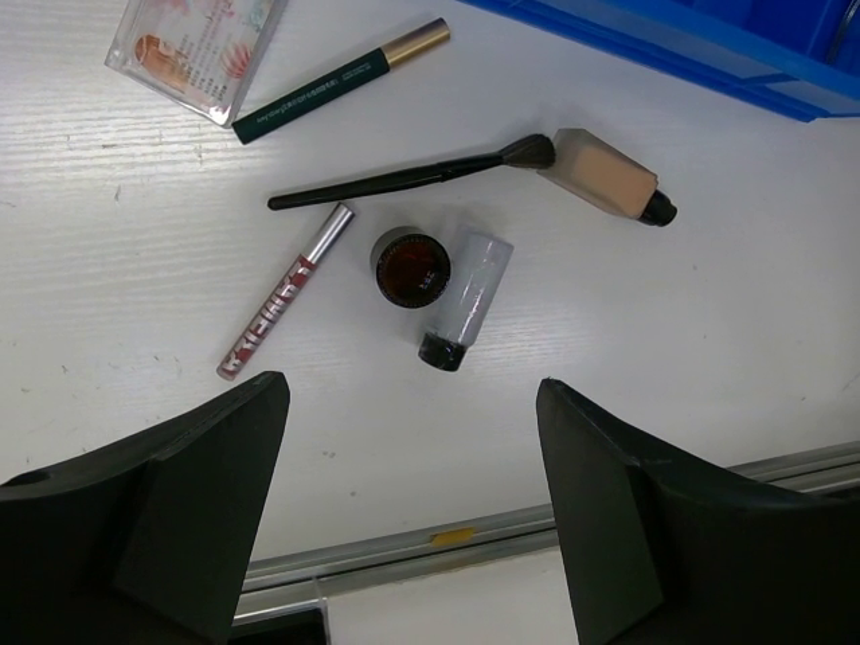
Q1. What is the distance between the camera and the brown pot (cm)? Round it.
A1. ~31 centimetres

Q2. What is the distance between the camera and the packet (cm)? Round it.
A2. ~27 centimetres

Q3. What is the distance between the camera and the table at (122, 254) (cm)? Round it.
A3. ~30 centimetres

